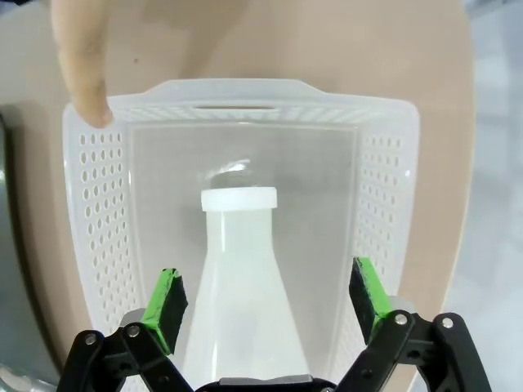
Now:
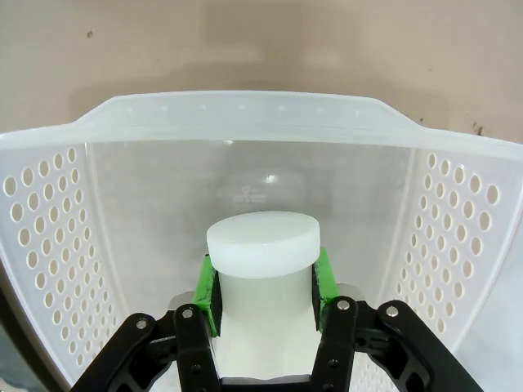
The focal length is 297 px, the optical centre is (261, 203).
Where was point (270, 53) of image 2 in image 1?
[252, 76]
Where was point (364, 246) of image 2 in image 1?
[326, 212]
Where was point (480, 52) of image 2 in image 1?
[404, 64]
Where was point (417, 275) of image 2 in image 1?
[367, 227]
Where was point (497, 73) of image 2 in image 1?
[421, 78]
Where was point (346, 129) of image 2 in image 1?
[282, 97]
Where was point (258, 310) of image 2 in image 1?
[242, 233]
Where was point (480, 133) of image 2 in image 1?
hidden
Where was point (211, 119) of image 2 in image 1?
[214, 94]
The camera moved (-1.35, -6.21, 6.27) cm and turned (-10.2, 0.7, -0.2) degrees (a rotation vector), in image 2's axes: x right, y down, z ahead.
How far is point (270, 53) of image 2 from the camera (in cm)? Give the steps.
Same point in image 1: (252, 76)
Lens distortion: too large to triangulate
Estimated depth ≈ 13.3 cm
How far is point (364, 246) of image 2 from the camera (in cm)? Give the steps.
Same point in image 1: (326, 212)
Lens distortion: small
With the camera's turn undone = (326, 212) rotated by (10.2, -0.7, 0.2) degrees = (323, 159)
Parallax in y = 159 - 246 = -87 px
Pixels from centre = 159 - 203 = -44 px
Depth = (focal length * move down - pixels from centre * move ahead) / parallax = (297 * (-6.21) - (-44) * 6.27) / (-87) = (-1844.37 - (-275.88)) / (-87) = -1568.49 / (-87) = 18.0 cm
